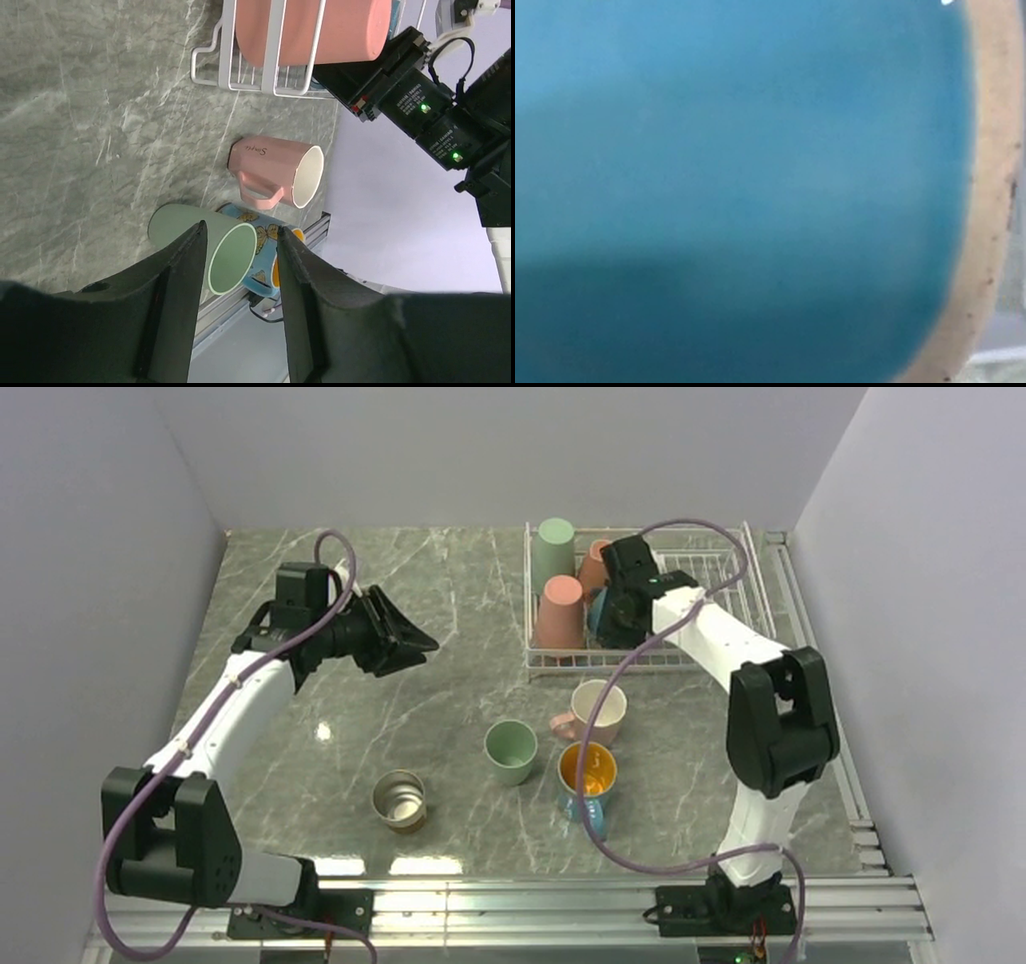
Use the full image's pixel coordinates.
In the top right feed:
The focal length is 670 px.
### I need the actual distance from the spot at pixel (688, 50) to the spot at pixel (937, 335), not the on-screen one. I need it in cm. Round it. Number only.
4

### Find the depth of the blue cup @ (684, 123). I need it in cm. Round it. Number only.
6

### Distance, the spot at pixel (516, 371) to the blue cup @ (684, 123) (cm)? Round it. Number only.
3

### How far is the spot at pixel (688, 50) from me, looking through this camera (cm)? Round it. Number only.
6

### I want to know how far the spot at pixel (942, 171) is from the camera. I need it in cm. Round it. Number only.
6

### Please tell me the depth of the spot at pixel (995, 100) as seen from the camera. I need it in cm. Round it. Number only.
6

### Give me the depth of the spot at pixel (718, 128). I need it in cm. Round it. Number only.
6

